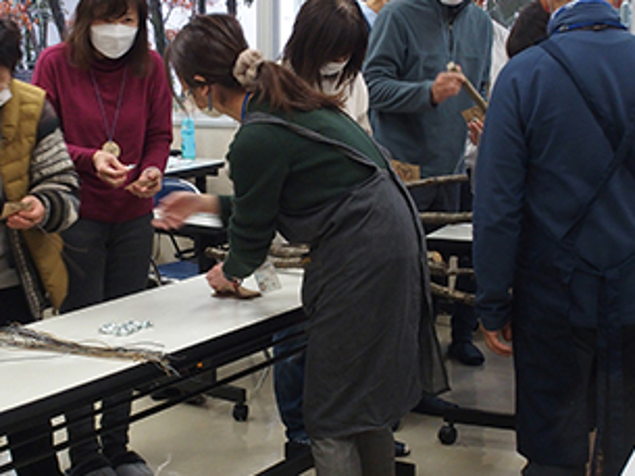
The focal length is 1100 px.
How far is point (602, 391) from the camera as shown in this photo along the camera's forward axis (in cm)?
260

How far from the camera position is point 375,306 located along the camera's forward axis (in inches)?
102

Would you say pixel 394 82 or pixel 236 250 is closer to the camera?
pixel 236 250

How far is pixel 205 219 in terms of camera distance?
4.21 m

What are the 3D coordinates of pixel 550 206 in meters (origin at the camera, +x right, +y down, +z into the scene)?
(0.53, -0.07, 2.53)

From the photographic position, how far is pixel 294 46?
279 centimetres

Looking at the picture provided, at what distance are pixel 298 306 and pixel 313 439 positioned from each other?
1.20 feet

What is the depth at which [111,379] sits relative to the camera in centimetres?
228

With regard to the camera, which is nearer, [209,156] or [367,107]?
[367,107]

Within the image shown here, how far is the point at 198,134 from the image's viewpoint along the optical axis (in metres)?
6.39

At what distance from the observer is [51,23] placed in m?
6.75

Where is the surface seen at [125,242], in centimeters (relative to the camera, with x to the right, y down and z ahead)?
(-58, 1, 330)

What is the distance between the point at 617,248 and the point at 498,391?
2128 millimetres

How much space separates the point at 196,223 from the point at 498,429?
4.46ft

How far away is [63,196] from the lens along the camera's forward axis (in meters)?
2.84

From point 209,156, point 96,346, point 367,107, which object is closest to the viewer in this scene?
point 96,346

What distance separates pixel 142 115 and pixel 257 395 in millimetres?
1572

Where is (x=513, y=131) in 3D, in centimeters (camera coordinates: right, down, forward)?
(44, -24, 253)

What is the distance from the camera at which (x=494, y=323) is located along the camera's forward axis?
8.65ft

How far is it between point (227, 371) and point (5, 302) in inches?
79.2

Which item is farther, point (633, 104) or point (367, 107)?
point (367, 107)

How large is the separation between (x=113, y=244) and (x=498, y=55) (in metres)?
2.18

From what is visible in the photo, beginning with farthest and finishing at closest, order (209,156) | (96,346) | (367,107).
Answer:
(209,156) > (367,107) > (96,346)
